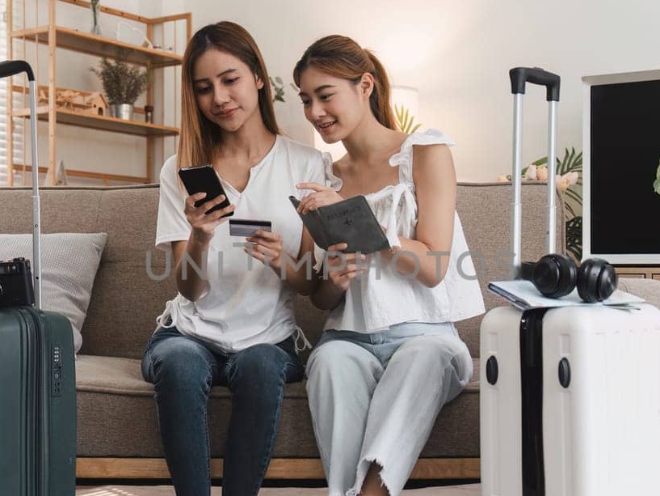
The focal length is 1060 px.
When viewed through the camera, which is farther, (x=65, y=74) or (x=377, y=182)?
(x=65, y=74)

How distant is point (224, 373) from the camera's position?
2.06 meters

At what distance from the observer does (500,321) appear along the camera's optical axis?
68.2 inches

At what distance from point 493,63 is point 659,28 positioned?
64 cm

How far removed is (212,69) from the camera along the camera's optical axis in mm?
2159

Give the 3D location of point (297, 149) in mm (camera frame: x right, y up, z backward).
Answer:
(-69, 210, -2267)

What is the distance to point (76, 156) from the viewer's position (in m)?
4.60

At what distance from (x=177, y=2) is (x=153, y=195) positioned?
8.27 feet

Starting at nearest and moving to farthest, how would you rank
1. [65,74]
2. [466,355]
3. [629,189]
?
[466,355], [629,189], [65,74]

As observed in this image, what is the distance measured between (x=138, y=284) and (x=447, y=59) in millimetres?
2052

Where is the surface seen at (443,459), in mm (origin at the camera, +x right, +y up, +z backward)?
(214, -397, -1991)

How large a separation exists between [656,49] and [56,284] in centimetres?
229

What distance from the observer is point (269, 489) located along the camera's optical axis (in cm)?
307

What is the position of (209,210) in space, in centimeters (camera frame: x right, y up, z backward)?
(-23, 7, -201)

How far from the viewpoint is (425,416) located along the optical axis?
1904 millimetres

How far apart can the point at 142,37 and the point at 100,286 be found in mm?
2459

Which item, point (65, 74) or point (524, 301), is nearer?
point (524, 301)

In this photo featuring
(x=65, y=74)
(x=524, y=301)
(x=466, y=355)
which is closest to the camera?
(x=524, y=301)

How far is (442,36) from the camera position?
4234 mm

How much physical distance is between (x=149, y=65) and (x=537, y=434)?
3544 millimetres

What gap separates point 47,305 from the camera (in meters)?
2.46

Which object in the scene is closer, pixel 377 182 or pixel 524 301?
pixel 524 301

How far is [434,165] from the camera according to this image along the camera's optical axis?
6.72 ft
